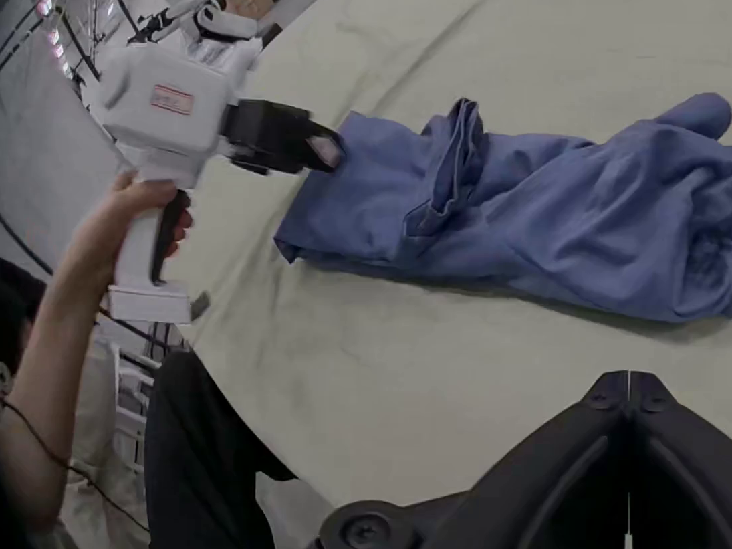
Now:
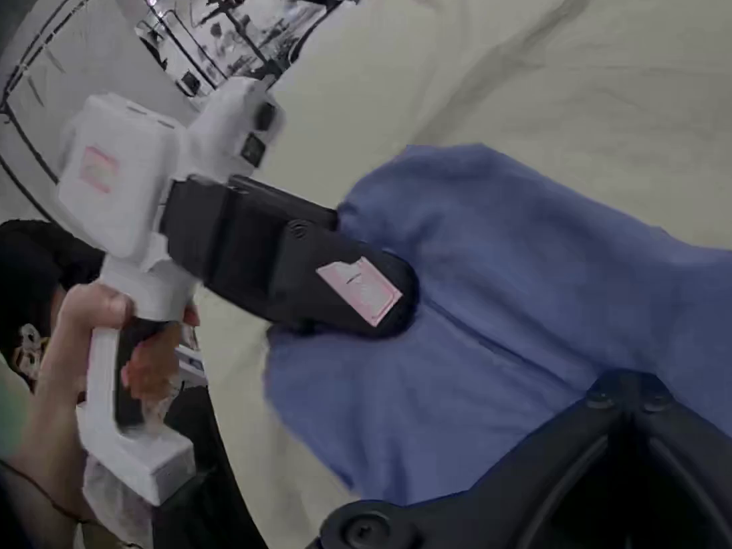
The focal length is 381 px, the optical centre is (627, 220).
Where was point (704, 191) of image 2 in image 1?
[548, 114]
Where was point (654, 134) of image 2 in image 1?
[520, 92]
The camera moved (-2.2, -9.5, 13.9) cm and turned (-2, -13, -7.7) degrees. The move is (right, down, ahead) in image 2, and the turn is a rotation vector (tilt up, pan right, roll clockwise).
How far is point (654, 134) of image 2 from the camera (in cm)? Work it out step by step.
Match in image 1: (520, 92)
Lens distortion: too large to triangulate
Depth by eye ≈ 22.0 cm
